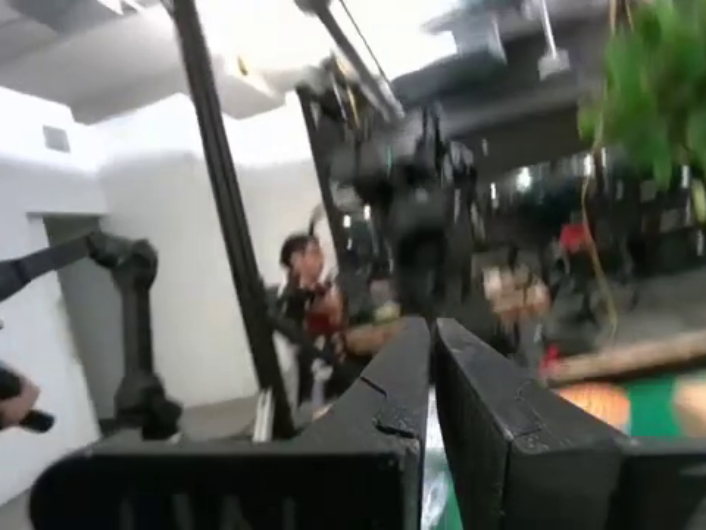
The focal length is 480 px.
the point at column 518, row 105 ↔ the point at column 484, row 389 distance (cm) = 416.4
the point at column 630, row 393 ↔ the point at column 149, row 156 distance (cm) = 390.2
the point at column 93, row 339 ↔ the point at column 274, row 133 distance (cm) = 204.3
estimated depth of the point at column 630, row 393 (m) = 0.677
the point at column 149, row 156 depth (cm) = 387.0
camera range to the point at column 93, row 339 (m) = 3.665
